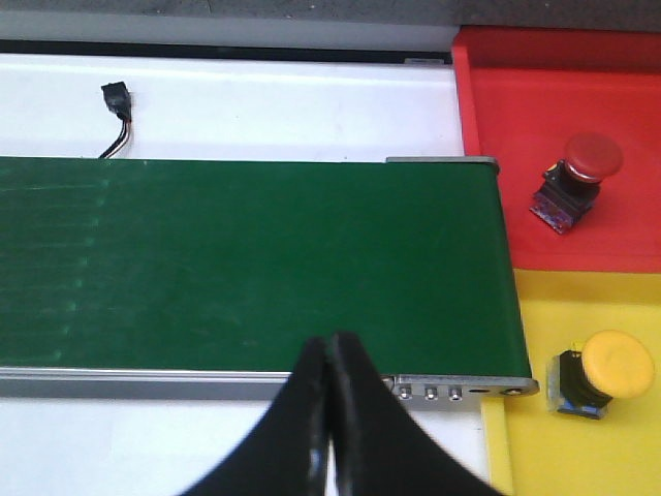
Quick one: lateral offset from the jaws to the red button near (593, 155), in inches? right by 6.9 inches
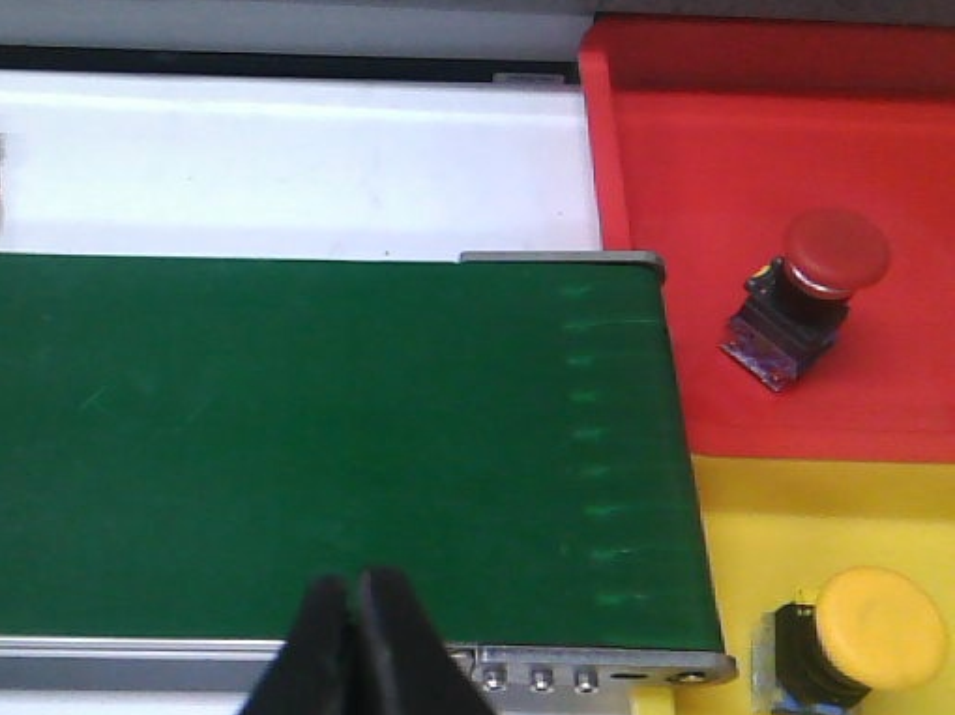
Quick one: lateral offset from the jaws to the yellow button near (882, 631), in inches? right by 6.1 inches
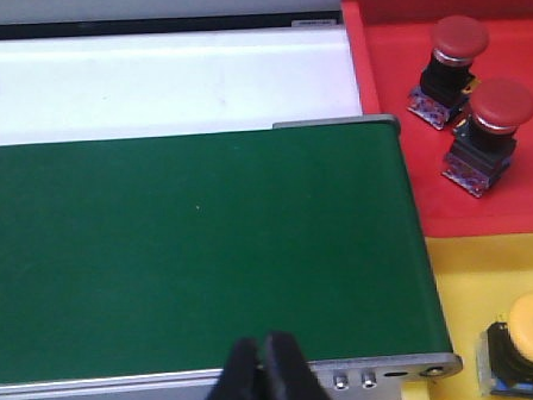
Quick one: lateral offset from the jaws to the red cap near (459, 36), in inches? right by 5.0 inches
